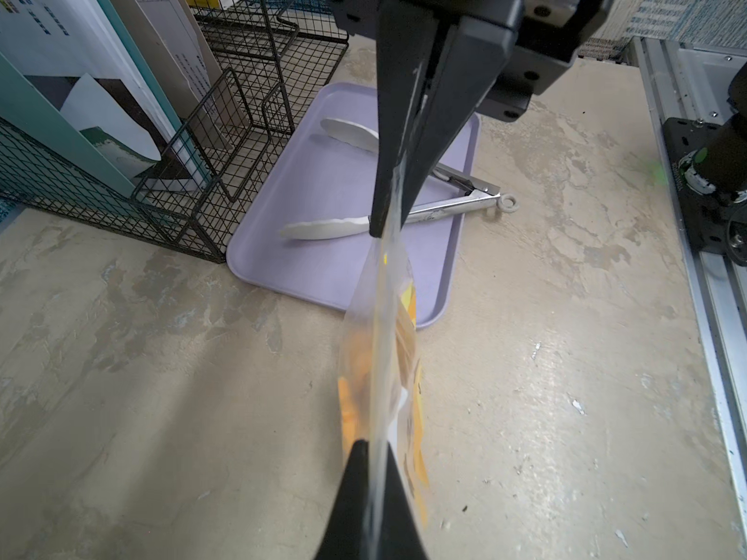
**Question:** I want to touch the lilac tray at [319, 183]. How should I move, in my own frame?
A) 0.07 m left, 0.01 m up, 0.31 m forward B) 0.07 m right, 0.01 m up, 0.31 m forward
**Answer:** A

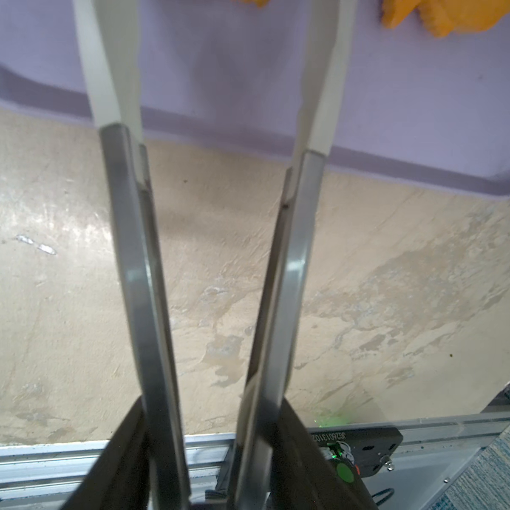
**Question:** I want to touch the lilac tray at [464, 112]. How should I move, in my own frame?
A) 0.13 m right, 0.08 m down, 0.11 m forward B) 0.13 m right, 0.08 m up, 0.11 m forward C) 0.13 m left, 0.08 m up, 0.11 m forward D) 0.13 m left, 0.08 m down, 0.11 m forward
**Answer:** B

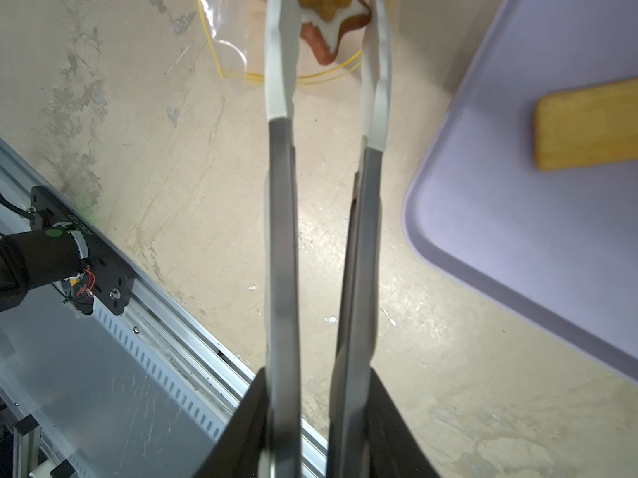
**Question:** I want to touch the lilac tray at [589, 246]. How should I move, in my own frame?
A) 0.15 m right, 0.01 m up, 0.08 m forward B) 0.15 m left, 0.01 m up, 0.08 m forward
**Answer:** A

